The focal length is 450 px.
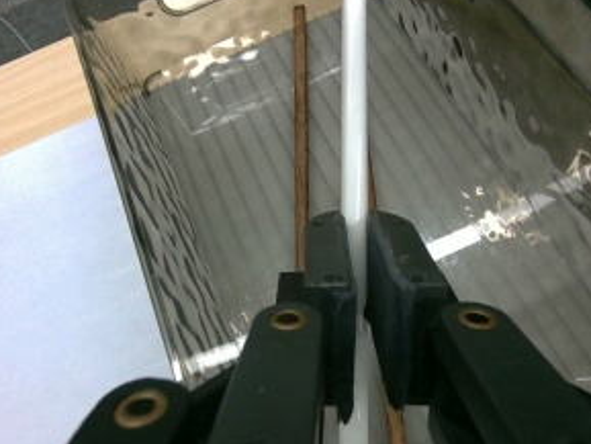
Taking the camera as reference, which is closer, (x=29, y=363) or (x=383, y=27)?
(x=29, y=363)

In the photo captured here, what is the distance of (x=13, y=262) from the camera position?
23.7 cm

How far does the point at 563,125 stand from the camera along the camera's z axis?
15.6 centimetres

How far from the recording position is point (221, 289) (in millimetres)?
211

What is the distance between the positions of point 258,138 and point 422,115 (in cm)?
8.7

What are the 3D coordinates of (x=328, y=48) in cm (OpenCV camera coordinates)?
(1.9, -10.0, 25.3)

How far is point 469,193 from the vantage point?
0.207 m

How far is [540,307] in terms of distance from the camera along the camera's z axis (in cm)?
18.4

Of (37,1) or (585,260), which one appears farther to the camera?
(37,1)

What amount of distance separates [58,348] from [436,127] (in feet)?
0.701

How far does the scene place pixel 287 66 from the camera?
25.3 centimetres

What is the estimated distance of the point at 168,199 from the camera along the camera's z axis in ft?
0.669

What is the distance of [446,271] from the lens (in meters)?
0.196

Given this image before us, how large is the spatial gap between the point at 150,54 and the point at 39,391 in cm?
18.2

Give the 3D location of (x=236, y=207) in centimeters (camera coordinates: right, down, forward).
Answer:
(-3.0, -0.7, 22.6)

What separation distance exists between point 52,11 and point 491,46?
1.516 meters

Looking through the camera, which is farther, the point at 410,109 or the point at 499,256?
the point at 410,109
